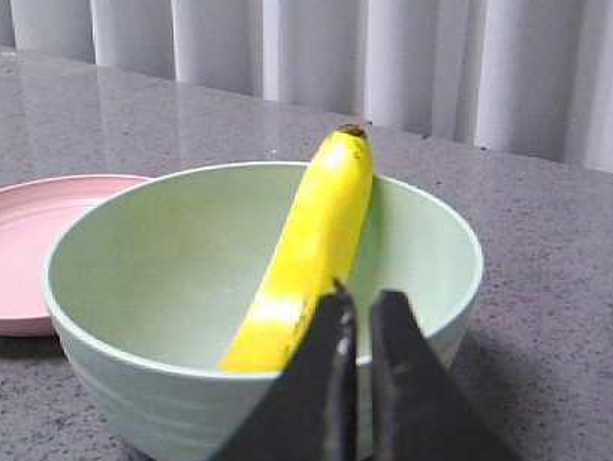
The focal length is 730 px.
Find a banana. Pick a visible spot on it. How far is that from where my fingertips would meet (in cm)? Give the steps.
Where the fingertips would meet: at (358, 343), depth ≈ 11.7 cm
Banana: at (304, 258), depth ≈ 35.6 cm
Forward = object depth - fingertip depth = 35.6 - 11.7 = 23.9 cm
Right of the fingertips ≈ -2.5 cm
Down from the fingertips ≈ 2.3 cm
Straight-line distance = √(forward² + right² + down²) = √(23.9² + (-2.5)² + 2.3²) = 24.1 cm
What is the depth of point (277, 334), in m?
0.325
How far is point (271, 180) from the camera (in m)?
0.428
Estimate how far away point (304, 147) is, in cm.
72.3
